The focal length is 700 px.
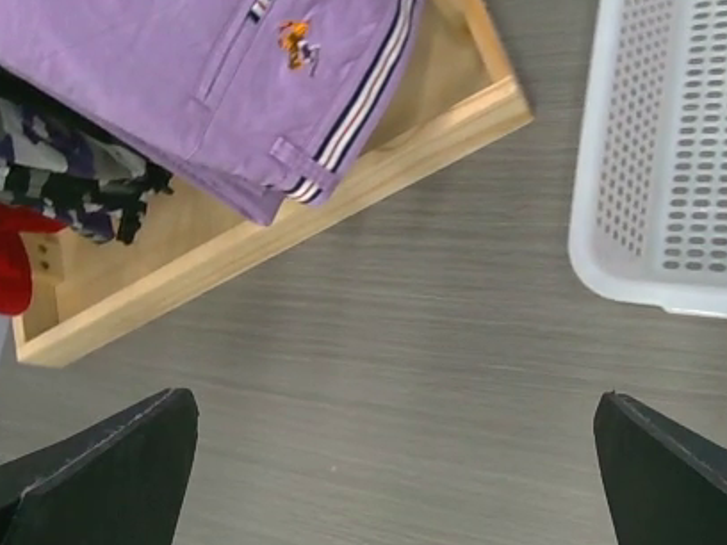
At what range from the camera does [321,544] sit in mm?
579

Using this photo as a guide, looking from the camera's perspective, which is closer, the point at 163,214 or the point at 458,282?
the point at 458,282

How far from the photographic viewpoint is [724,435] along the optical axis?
0.459 metres

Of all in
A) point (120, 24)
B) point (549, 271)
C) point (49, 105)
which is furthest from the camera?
point (549, 271)

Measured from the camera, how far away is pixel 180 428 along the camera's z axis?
13.8 centimetres

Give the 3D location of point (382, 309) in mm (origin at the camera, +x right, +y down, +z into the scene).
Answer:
(17, 32, 610)

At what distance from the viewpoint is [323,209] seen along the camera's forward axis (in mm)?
630

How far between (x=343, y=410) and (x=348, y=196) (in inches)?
7.37

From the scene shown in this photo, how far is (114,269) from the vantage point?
77.0 centimetres

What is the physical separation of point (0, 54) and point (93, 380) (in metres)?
0.484

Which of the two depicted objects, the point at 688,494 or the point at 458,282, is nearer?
the point at 688,494

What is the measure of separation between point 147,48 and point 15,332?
49.1cm

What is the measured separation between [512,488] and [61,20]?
0.419 m

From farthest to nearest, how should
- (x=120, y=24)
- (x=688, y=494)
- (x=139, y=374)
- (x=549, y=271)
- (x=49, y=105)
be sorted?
(x=139, y=374) > (x=549, y=271) > (x=49, y=105) > (x=120, y=24) > (x=688, y=494)

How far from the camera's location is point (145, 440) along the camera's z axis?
12.0 cm

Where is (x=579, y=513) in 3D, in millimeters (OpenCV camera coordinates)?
(158, 176, 490)

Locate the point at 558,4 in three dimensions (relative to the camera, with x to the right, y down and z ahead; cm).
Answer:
(16.9, -23.1, 60.7)

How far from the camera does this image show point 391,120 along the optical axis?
0.652 m

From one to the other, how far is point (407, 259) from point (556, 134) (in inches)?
6.41

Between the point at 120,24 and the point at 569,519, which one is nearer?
the point at 120,24

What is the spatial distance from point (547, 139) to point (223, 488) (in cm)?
42.3

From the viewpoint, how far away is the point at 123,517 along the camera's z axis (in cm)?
11.1

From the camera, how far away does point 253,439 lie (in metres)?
0.637
